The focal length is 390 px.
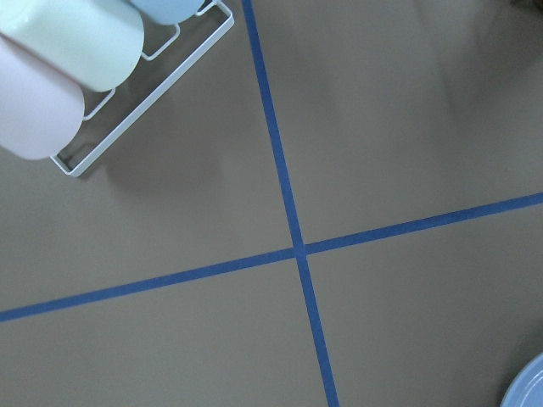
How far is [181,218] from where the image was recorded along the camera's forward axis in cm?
38.4

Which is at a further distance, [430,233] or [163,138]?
[163,138]

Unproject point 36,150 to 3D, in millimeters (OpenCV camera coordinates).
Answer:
(-182, -43, 305)

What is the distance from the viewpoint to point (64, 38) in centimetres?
27.3

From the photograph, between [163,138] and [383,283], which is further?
[163,138]

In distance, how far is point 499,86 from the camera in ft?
1.23

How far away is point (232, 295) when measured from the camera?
374 millimetres

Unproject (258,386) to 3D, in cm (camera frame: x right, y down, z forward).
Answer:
(-1.3, 16.7, 36.4)

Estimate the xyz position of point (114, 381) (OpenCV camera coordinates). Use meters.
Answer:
(-0.149, 0.167, 0.374)

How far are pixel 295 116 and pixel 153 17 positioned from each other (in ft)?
0.50

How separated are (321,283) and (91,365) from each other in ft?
0.77

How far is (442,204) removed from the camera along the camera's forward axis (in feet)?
1.21

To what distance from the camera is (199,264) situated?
37.9 cm

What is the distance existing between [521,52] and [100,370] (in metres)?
0.51

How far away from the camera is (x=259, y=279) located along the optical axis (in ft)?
1.23

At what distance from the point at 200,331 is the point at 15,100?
24.4 cm

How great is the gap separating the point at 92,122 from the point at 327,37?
0.25 metres

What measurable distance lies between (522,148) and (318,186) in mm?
193

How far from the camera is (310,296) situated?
0.37m

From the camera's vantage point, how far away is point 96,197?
392 mm
